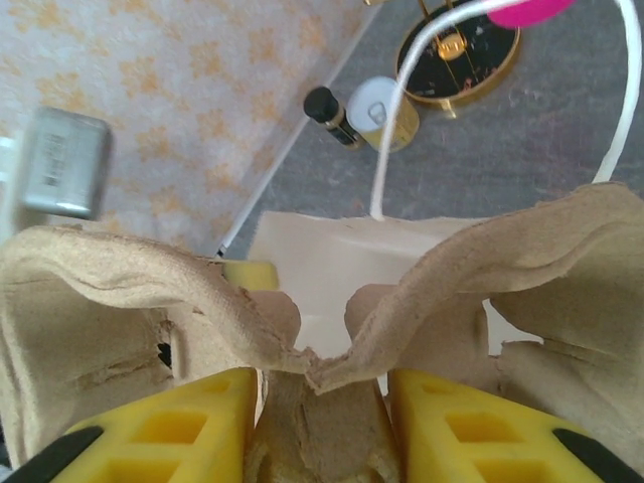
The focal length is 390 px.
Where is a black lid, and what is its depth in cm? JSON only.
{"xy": [320, 105], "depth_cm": 47.8}
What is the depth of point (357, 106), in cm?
50.0
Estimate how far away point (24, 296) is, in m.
0.10
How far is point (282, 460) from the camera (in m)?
0.07
